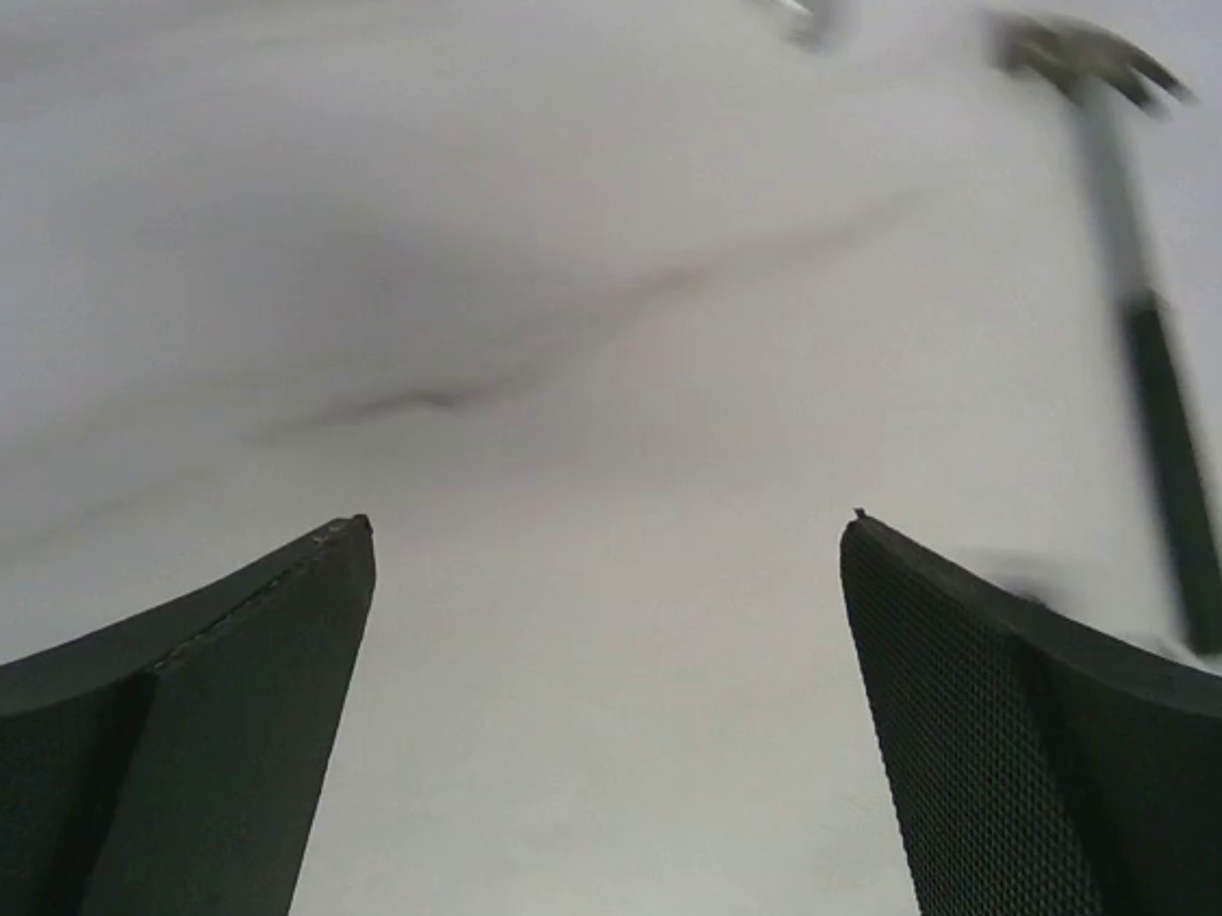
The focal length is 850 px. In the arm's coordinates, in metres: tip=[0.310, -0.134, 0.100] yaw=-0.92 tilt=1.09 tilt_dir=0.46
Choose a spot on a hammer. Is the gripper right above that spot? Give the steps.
Hammer: at (1086, 64)
Spot straight below the gripper: (466, 546)
Offset right in the image ≈ 0.226 m
Offset up in the image ≈ 0.184 m
Image right, in the arm's axes = (cos(yaw), sin(yaw)) = (cos(-0.92), sin(-0.92)) = (0.606, -0.796)
Image up, in the arm's axes = (-sin(yaw), cos(yaw)) = (0.796, 0.606)
Move = offset right · image right + offset up · image up = 0.226 · (0.606, -0.796) + 0.184 · (0.796, 0.606) = (0.283, -0.068) m
Target = tip + move = (0.310, -0.134) + (0.283, -0.068) = (0.593, -0.202) m
Distance to move = √(0.283² + (-0.068)²) = 0.291 m
Lined up (within 0.02 m)? 0.291 ≥ 0.02, so no
